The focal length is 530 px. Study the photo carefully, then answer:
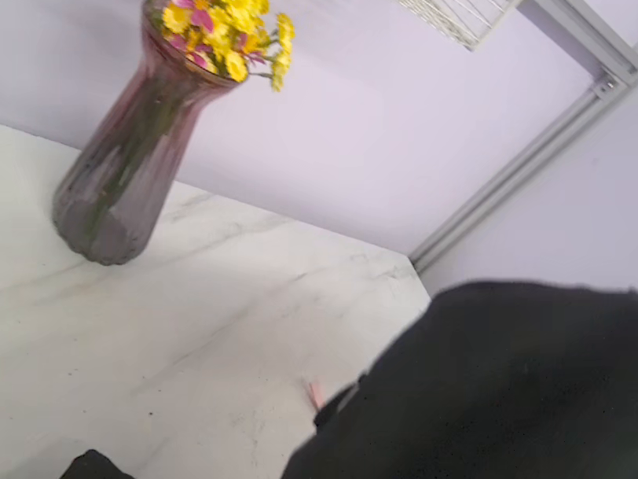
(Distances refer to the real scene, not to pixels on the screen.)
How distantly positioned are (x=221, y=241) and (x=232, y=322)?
12.4cm

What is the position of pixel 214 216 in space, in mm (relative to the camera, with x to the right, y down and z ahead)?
(-141, -27, 686)

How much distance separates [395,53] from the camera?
71.4 cm

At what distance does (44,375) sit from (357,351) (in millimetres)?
415

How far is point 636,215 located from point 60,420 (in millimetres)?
798

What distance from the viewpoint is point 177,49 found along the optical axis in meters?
0.39

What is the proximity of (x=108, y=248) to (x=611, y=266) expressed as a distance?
0.71m

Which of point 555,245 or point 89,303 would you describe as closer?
point 89,303

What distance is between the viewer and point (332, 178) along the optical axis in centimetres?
82.1

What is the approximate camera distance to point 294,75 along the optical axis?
672 millimetres

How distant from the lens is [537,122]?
913mm

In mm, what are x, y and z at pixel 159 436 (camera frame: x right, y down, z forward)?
(-134, 156, 417)

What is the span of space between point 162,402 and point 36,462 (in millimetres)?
125

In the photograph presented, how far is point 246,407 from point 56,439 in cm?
19.7

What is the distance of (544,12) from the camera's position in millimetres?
745

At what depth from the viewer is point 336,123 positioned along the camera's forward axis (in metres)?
0.75

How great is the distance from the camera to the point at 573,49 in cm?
81.8

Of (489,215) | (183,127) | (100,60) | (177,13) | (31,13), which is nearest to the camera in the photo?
(177,13)

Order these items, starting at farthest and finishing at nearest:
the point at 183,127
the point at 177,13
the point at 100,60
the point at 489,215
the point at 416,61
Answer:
the point at 489,215, the point at 416,61, the point at 100,60, the point at 183,127, the point at 177,13

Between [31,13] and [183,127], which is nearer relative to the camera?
[183,127]

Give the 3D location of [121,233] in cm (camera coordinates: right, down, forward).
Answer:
(-19.0, -0.6, 48.0)

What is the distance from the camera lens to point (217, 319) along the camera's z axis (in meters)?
0.56

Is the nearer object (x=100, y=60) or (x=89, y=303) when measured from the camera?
(x=89, y=303)
